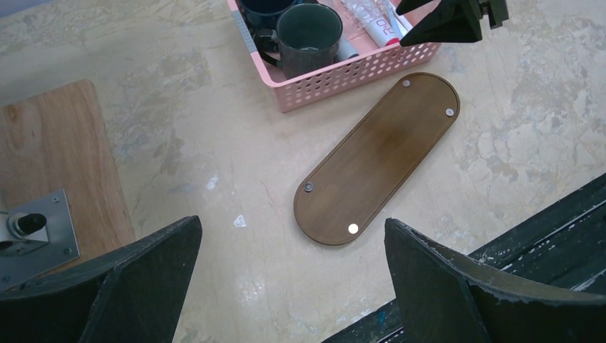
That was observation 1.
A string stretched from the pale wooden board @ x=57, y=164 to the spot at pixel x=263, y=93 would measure 30.9 centimeters.
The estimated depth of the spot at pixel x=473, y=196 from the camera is 42.9 centimeters.
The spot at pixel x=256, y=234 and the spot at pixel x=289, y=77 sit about 23.8 centimeters from each other.
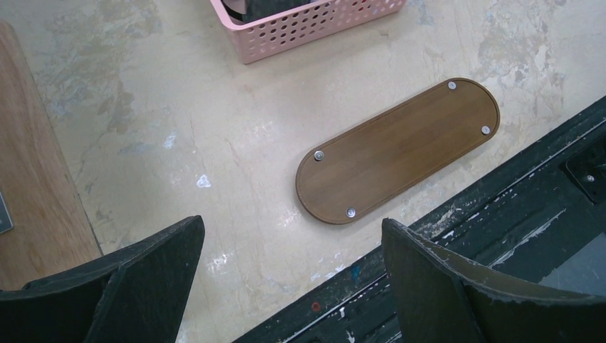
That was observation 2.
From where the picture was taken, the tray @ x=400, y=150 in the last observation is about 39.4 centimeters away.
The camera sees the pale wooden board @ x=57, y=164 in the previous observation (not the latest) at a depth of 43.0 centimeters.
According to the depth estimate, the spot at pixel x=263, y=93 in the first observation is 48.3 centimeters from the camera.
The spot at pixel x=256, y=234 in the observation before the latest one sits 41.2 centimeters from the camera.
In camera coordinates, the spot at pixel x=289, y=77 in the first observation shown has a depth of 46.9 centimeters.
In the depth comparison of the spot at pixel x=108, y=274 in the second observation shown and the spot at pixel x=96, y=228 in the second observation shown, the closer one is the spot at pixel x=108, y=274 in the second observation shown.
